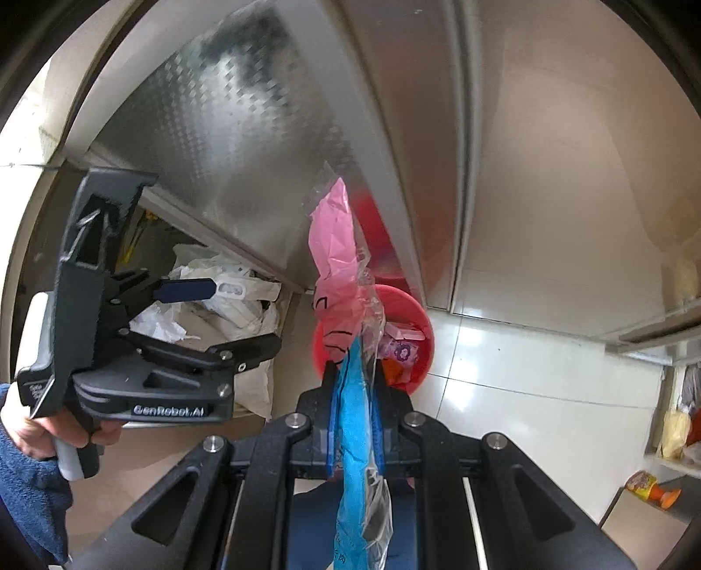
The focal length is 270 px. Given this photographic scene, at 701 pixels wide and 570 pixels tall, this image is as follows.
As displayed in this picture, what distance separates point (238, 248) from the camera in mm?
406

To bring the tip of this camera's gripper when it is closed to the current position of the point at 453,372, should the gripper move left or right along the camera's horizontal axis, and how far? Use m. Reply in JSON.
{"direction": "right", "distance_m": 0.221}

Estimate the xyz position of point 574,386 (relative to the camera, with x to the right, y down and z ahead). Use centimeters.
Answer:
(53.1, 21.6, 45.2)

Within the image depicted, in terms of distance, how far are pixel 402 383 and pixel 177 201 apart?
0.50 meters

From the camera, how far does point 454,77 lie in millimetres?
79

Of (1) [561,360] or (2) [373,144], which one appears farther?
(1) [561,360]

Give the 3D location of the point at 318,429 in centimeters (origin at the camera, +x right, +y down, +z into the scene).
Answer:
(-1.1, 4.0, 7.3)

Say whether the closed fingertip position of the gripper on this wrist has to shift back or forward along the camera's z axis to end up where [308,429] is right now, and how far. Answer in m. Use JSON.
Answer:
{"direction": "back", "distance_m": 0.056}

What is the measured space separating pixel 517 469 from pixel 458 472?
1.8 cm

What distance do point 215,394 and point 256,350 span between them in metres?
0.04

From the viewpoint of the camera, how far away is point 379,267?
39.5 cm

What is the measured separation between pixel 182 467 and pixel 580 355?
2.411ft

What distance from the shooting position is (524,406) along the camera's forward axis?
48.4 centimetres

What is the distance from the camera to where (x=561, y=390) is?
0.46 metres

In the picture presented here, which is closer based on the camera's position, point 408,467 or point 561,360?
point 408,467

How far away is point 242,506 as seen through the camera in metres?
0.04

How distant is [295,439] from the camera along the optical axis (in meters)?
0.07

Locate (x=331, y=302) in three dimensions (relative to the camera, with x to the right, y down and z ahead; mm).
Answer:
(-10, 2, 122)

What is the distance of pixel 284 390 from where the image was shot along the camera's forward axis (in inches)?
24.69

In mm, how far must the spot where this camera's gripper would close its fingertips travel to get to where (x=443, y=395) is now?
497

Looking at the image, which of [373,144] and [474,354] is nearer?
[373,144]

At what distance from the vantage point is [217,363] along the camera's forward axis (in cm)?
11.8

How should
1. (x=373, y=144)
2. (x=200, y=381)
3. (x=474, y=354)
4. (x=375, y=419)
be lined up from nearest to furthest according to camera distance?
1. (x=375, y=419)
2. (x=200, y=381)
3. (x=373, y=144)
4. (x=474, y=354)

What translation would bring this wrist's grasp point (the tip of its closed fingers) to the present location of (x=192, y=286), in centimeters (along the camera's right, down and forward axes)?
(-12.4, -4.4, 4.9)

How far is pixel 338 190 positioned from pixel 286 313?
573 mm

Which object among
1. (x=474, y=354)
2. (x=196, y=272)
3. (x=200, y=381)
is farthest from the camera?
(x=474, y=354)

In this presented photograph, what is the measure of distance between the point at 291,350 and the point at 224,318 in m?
0.19
